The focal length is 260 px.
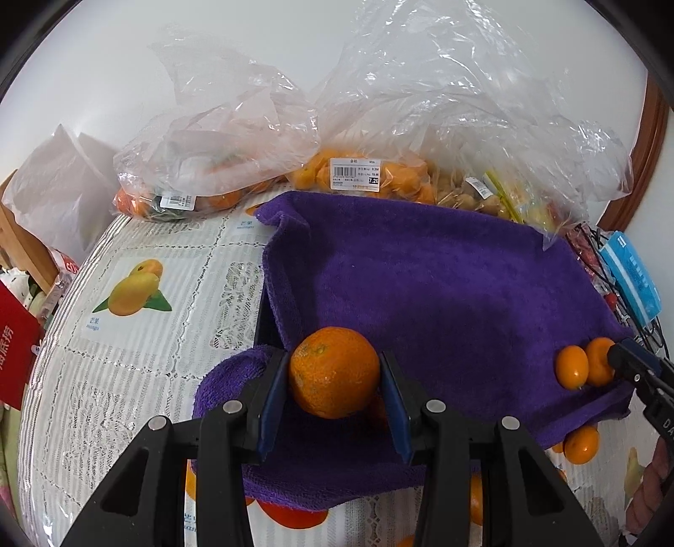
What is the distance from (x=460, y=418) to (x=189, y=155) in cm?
25.9

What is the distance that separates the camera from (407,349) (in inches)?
6.30

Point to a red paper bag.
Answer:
[13, 358]

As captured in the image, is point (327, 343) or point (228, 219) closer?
point (327, 343)

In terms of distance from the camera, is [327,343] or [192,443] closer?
[192,443]

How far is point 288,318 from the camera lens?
0.437 feet

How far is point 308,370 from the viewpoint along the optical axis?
3.97 inches

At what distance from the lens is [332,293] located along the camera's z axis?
18.5 cm

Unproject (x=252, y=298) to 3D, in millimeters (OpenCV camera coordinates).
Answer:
(-58, 5, 180)

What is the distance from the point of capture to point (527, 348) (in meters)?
0.16

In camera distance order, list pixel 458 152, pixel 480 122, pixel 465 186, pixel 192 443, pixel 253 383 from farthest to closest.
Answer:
1. pixel 465 186
2. pixel 458 152
3. pixel 480 122
4. pixel 253 383
5. pixel 192 443

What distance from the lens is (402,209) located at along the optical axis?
8.50 inches

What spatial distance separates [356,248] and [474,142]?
17.4 cm

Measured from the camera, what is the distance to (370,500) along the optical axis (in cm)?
10.3

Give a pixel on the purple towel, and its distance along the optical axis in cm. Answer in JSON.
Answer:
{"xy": [442, 286], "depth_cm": 19.9}

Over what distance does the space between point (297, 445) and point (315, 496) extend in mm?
28

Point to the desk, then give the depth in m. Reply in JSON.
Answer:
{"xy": [139, 366], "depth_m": 0.136}

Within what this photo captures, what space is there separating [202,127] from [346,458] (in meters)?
0.24

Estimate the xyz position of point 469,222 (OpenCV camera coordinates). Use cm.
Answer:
(13.4, -6.8, 22.2)

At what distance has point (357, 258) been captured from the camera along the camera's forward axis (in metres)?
0.21
